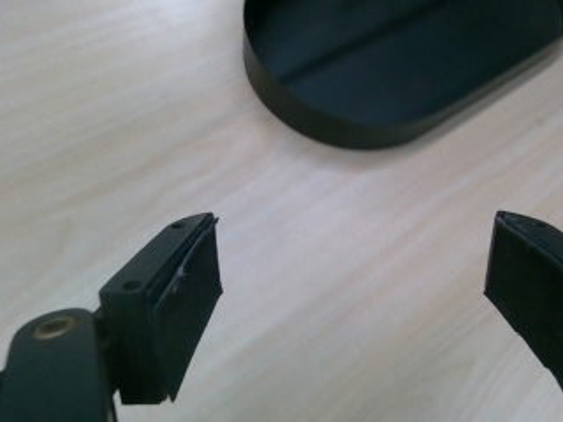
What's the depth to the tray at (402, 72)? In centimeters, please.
I'd estimate 26.5 cm.

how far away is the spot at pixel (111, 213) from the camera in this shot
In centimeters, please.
Close to 20.9 cm.

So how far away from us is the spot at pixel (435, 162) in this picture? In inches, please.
Roughly 9.4 in from the viewpoint.

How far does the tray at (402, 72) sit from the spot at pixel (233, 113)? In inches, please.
Straight line: 4.9 in.

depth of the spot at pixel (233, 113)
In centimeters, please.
24.0 cm from the camera.

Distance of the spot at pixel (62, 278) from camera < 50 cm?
Yes

